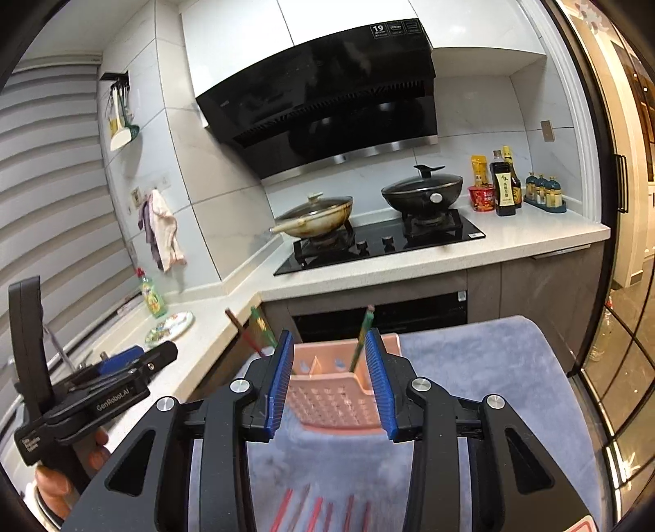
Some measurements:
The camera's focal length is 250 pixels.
Compute the depth of the surface at (318,164) in camera coordinates. I need it in inches. 44.1 inches
In this picture, how far from the camera is the surface at (270,273)? I need it in inches. 38.1 inches
checking depth order, the surface at (522,386) or the surface at (523,212) nearer the camera? the surface at (522,386)
how much further is the surface at (191,101) than the surface at (349,481) from the cam
I need it in inches. 18.8 inches
What's the depth to the surface at (498,190)? I need it in inches. 31.4 inches
